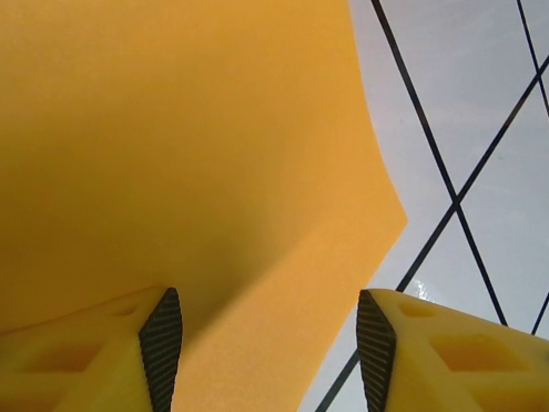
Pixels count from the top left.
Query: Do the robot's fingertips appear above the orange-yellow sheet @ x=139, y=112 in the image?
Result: no
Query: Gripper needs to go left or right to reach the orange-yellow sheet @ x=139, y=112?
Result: left
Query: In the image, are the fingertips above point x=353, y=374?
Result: yes
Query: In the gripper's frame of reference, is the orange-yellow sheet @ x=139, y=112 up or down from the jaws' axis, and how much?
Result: up by 0.039 m
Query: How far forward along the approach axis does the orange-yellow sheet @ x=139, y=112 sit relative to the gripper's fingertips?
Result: 0.014 m
